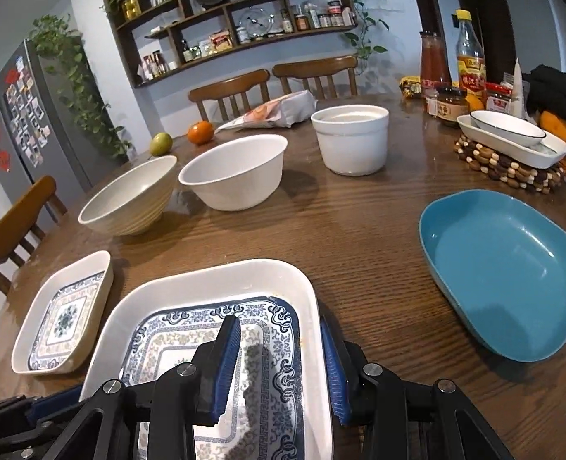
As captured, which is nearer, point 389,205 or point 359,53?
point 389,205

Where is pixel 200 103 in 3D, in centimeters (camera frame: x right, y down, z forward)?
(-42.5, -67.9, 117.8)

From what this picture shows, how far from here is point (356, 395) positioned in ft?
0.210

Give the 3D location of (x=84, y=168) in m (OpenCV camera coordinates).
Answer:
(-1.057, -0.365, 1.040)

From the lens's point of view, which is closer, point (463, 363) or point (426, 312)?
point (463, 363)

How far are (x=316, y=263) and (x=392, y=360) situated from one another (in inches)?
3.23

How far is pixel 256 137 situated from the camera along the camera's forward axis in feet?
0.908

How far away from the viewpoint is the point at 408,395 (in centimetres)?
6.2

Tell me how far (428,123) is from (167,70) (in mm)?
1409

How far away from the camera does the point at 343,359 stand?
8.0 cm

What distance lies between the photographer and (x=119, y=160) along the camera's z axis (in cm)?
131.2

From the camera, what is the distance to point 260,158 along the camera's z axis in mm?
281

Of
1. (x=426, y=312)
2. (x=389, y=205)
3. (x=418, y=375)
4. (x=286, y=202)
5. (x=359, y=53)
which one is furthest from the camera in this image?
(x=359, y=53)

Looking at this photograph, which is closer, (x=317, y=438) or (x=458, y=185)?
(x=317, y=438)

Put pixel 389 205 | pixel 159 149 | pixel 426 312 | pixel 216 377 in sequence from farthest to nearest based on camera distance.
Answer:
pixel 159 149 > pixel 389 205 > pixel 426 312 > pixel 216 377

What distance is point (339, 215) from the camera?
8.07 inches

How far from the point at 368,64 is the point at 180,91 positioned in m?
1.107

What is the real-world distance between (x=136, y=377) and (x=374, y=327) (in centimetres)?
14.5

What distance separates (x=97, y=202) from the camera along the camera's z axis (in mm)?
269

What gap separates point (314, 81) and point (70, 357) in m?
1.420

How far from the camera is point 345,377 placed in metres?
0.071

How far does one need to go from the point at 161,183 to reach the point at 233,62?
4.378 feet

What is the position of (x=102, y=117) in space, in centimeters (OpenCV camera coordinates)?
(-105.2, -70.0, 112.2)
